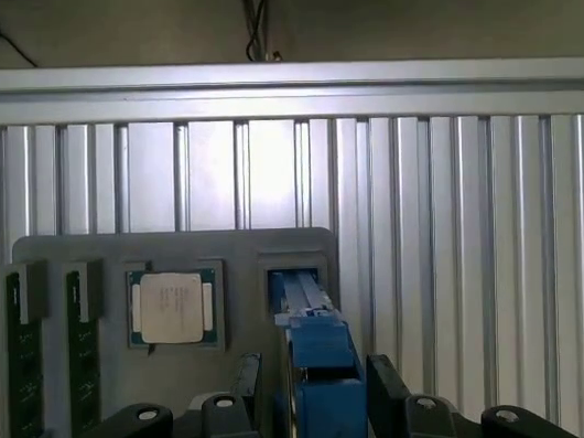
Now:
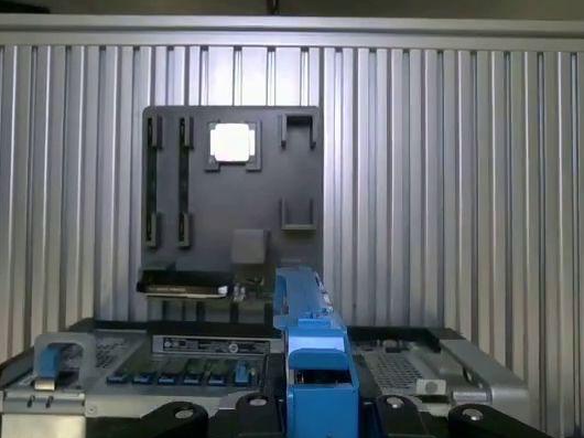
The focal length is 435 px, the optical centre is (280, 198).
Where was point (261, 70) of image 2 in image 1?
[225, 162]
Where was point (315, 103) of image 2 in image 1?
[323, 219]
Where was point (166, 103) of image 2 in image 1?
[59, 228]
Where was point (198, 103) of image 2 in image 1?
[115, 227]
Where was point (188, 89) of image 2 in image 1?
[97, 203]
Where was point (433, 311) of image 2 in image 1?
out of view
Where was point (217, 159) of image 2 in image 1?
[146, 339]
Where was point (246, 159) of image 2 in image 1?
[198, 338]
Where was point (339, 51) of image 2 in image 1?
[364, 122]
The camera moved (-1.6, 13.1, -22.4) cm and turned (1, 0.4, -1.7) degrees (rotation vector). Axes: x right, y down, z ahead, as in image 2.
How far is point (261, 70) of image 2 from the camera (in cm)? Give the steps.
Match in image 1: (225, 162)
Lens distortion: small
Corrected for the turn = (225, 162) rotated by (-1, -0.4, 1.7) degrees = (223, 168)
Parallax in y = 168 − 70 = 98 px
Pixels from centre = 168 − 198 = -30 px
Depth = (focal length × move down − pixels from centre × move ahead) ÷ parallax = (435 × 13.1 − (-30) × (-22.4)) ÷ 98 = (5698.5 − 672) ÷ 98 = 5026.5 ÷ 98 = 51.3 cm
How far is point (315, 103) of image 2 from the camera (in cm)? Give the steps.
Match in image 1: (323, 219)
Lens distortion: small
Corrected for the turn = (323, 219) rotated by (-1, -0.4, 1.7) degrees = (319, 228)
Parallax in y = 228 − 103 = 125 px
Pixels from centre = 228 − 198 = 30 px
Depth = (focal length × move down − pixels from centre × move ahead) ÷ parallax = (435 × 13.1 − 30 × (-22.4)) ÷ 125 = (5698.5 − (-672)) ÷ 125 = 6370.5 ÷ 125 = 51.0 cm
